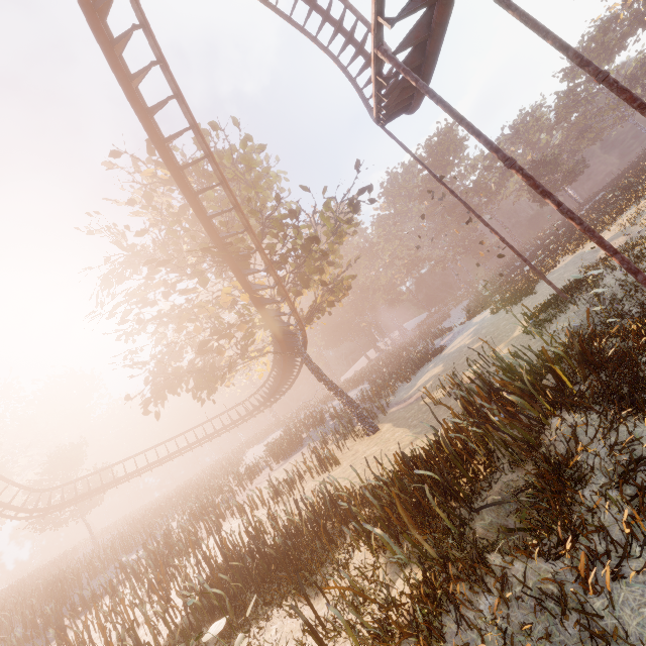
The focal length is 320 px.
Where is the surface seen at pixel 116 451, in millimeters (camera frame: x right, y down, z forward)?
(-40141, 25027, 62812)

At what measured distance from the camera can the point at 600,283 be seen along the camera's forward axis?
493 inches

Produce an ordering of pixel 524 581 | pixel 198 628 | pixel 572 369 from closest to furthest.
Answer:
pixel 524 581 → pixel 572 369 → pixel 198 628

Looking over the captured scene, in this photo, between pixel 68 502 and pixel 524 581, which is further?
pixel 68 502

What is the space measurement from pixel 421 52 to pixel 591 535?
1025 centimetres

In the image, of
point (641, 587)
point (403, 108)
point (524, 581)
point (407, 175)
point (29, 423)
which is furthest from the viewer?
point (407, 175)

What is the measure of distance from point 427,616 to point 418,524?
288 cm

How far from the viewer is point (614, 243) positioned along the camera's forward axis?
58.8 feet

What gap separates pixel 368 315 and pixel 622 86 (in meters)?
57.6

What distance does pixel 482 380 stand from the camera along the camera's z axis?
1072 centimetres

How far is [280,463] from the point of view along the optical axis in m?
22.9

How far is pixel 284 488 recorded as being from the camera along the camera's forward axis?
1633cm

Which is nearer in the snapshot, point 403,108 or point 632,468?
point 632,468

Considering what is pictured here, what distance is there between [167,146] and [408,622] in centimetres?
1469

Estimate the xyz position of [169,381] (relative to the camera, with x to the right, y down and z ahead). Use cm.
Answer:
(-780, 294, 1638)

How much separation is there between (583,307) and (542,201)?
3990cm

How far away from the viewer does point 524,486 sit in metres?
6.15

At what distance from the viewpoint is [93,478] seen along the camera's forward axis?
116ft

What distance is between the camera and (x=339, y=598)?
6.62 metres

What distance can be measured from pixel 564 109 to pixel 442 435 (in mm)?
68615

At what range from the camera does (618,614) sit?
3.24m

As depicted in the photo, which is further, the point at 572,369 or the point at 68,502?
the point at 68,502

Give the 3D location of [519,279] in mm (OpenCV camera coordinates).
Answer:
(17646, -3946, 29031)
